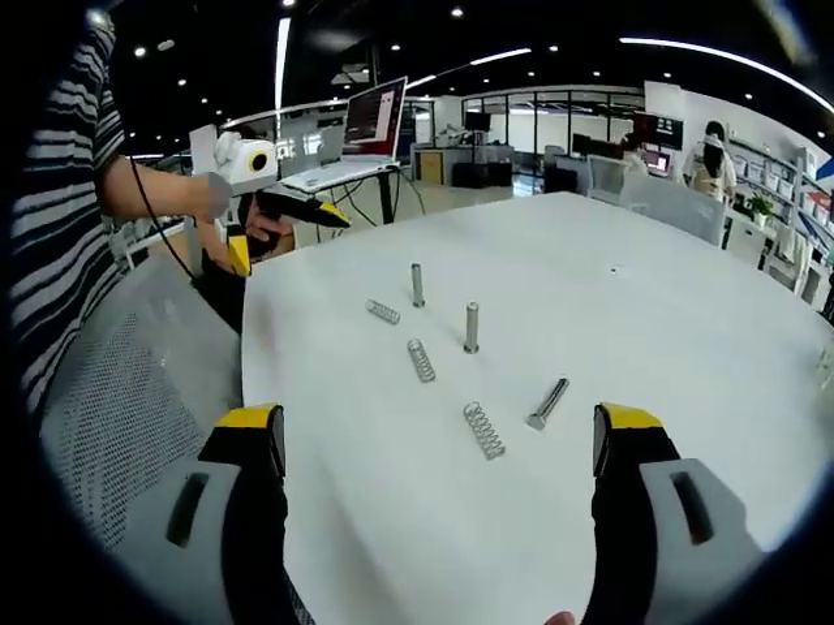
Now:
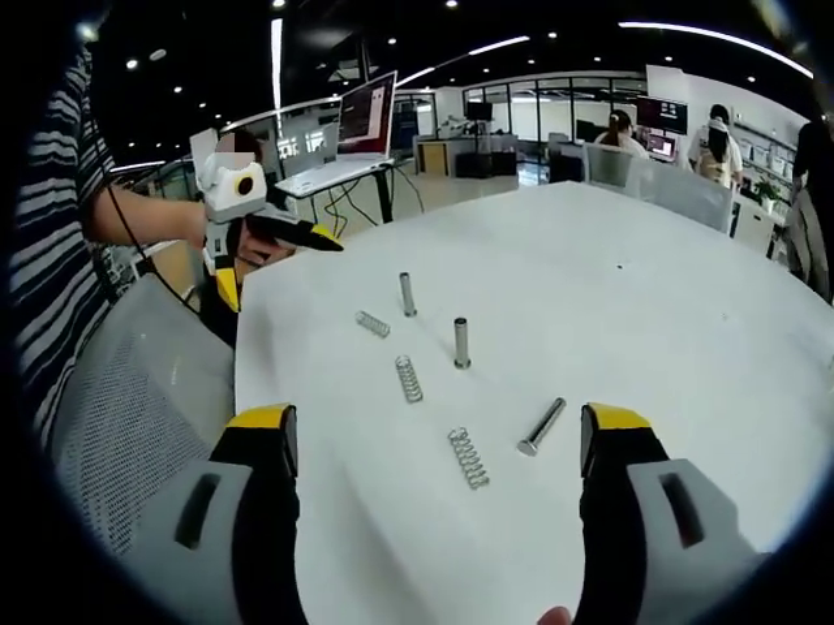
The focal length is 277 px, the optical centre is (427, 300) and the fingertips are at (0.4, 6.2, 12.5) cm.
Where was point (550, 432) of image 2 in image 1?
[555, 407]
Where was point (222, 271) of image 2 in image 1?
[235, 238]
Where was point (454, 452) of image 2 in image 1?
[469, 426]
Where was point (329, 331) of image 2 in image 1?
[338, 319]
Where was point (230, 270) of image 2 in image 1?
[242, 237]
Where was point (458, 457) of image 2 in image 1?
[473, 430]
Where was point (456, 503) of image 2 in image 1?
[467, 481]
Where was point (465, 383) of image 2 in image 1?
[474, 366]
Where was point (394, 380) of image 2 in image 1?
[406, 363]
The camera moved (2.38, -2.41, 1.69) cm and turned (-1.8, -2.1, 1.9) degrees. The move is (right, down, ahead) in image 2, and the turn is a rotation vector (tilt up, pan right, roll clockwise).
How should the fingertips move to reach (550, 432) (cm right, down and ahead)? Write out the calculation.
Same point in image 1: (555, 407)
Lens distortion: too large to triangulate
Depth ≈ 19.8 cm
Right of the camera ≈ 10.3 cm
Down from the camera ≈ 11.2 cm
From the fingertips = (right, down, depth) - fingertips = (10.3, 11.2, 19.8) - (0.4, 6.2, 12.5) = (9.9, 5.0, 7.3) cm
Is that point where the fingertips would close? no
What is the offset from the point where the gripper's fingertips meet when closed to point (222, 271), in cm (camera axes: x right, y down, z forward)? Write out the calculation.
Same point in image 1: (235, 238)
Lens distortion: too large to triangulate
Depth ≈ 22.8 cm
Right of the camera ≈ -21.3 cm
Down from the camera ≈ -2.9 cm
From the fingertips = (right, down, depth) - fingertips = (-21.3, -2.9, 22.8) - (0.4, 6.2, 12.5) = (-21.7, -9.1, 10.3) cm
Is that point where the fingertips would close? no
